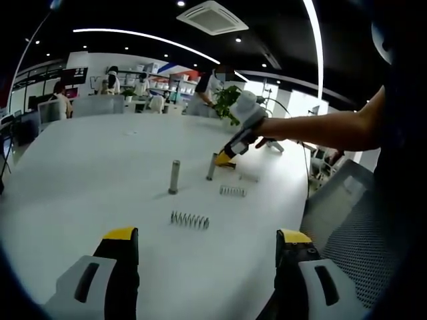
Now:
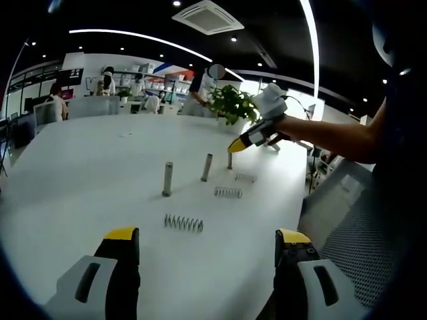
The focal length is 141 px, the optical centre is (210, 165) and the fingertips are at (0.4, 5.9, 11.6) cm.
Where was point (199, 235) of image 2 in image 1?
[204, 232]
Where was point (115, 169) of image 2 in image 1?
[121, 167]
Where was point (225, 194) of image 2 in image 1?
[230, 192]
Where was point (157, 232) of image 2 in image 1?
[162, 229]
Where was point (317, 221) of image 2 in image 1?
[319, 221]
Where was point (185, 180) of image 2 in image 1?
[190, 178]
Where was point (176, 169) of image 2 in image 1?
[182, 167]
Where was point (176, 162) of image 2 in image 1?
[183, 160]
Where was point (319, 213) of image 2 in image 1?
[321, 213]
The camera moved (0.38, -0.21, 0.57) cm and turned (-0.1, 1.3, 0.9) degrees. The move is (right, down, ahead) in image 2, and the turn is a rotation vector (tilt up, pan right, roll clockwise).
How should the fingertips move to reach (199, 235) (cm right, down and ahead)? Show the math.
Match in image 1: (204, 232)
Lens distortion: small
Corrected for the turn = (204, 232) rotated by (0.1, -1.3, -0.9) degrees = (202, 232)
Disparity in x = 202 - 199 = 3 px, too small to triangulate
Depth ~ 16.9 cm
Right of the camera ~ -1.4 cm
Down from the camera ~ 9.2 cm
From the fingertips = (right, down, depth) - fingertips = (-1.4, 9.2, 16.9) - (0.4, 5.9, 11.6) = (-1.8, 3.3, 5.3) cm
Is that point where the fingertips would close? no
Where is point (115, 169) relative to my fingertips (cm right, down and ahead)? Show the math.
Match in image 1: (121, 167)
Lens distortion: too large to triangulate
Depth ~ 25.6 cm
Right of the camera ~ -20.4 cm
Down from the camera ~ 0.8 cm
From the fingertips = (right, down, depth) - fingertips = (-20.4, 0.8, 25.6) - (0.4, 5.9, 11.6) = (-20.8, -5.1, 14.0) cm
Is that point where the fingertips would close? no
